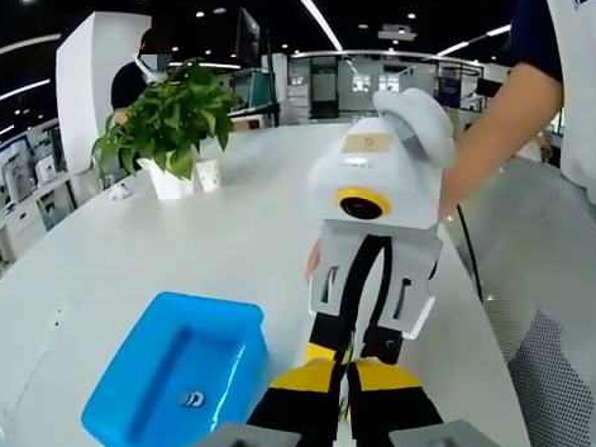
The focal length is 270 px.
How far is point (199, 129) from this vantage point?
0.572 m

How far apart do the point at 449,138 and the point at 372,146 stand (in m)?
0.043

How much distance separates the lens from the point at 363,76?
15.839ft

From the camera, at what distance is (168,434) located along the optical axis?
152mm

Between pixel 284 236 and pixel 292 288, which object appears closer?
pixel 292 288

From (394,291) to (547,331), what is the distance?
0.647ft

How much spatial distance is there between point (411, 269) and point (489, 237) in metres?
0.231

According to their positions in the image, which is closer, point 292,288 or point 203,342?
point 203,342

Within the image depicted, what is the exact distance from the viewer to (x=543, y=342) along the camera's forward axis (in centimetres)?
15.8

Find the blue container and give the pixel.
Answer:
(235, 365)

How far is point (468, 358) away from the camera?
0.184m

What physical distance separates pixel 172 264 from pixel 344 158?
13.93 inches

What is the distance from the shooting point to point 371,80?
4.822 m

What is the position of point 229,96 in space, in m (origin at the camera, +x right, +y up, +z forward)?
(-0.178, 0.311, 0.593)

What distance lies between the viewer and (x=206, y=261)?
0.383 meters

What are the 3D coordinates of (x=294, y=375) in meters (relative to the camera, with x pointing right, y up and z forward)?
(-0.003, -0.058, 0.091)

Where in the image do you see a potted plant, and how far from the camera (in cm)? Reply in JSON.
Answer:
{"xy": [168, 127], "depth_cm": 51.6}

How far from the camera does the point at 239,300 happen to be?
0.989 ft

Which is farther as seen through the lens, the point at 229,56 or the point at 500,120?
the point at 229,56
